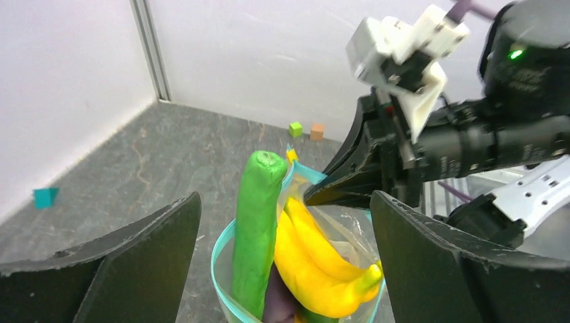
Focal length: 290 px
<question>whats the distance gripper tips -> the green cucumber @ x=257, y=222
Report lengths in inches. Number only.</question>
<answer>3.2</answer>
